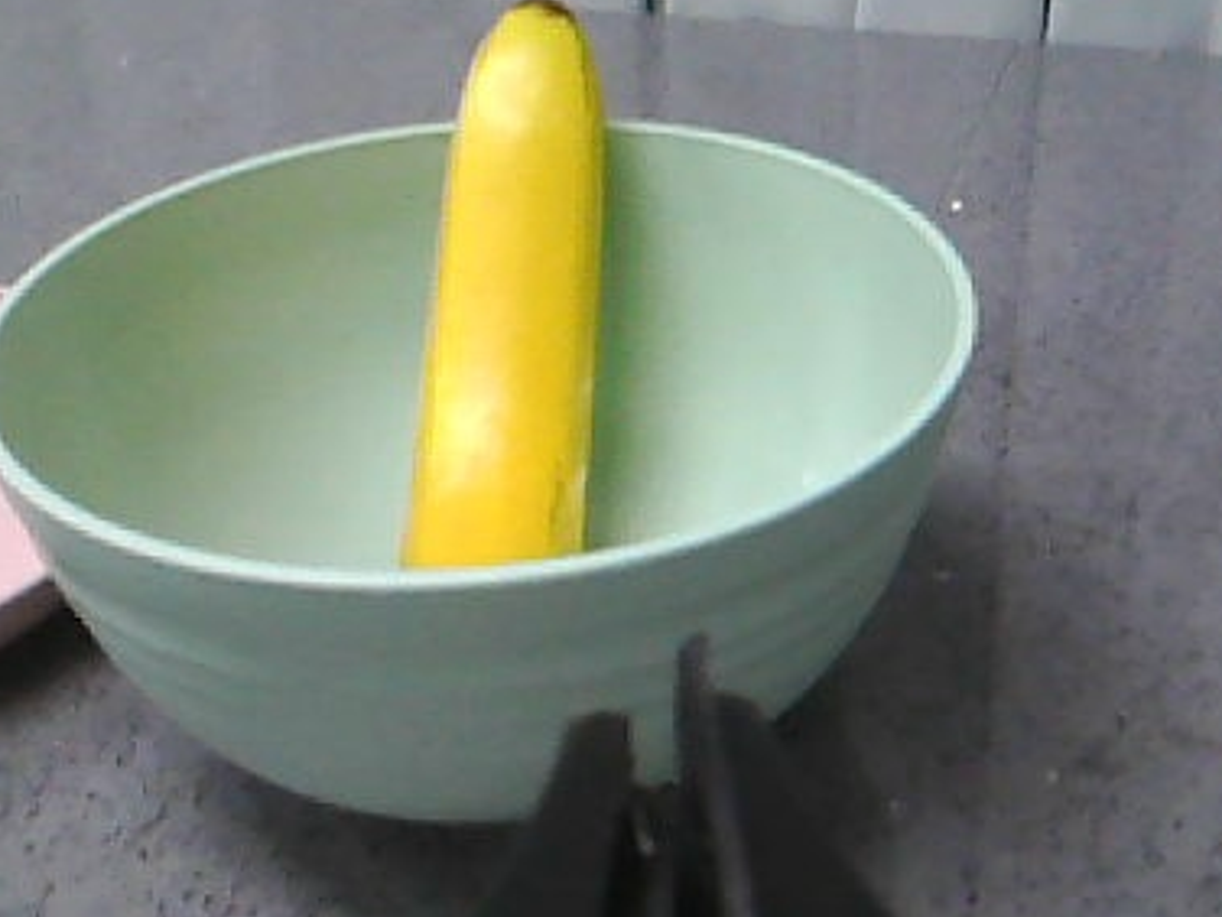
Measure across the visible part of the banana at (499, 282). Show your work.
Real span ~ 3.9 cm
Edges: (435, 278), (600, 290)
Span in pixels = sqrt((600 - 435)**2 + (290 - 278)**2) = 165 px
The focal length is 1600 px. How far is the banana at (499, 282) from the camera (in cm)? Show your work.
Distance from the camera = focal length * real span / span in pixels = 1600 * 3.9 / 165 = 37.8 cm
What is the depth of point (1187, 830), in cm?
32.5
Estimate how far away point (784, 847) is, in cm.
9.1
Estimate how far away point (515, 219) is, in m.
0.371
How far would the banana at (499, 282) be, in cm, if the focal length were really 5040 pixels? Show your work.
Distance from the camera = focal length * real span / span in pixels = 5040 * 3.9 / 165 = 119.1 cm
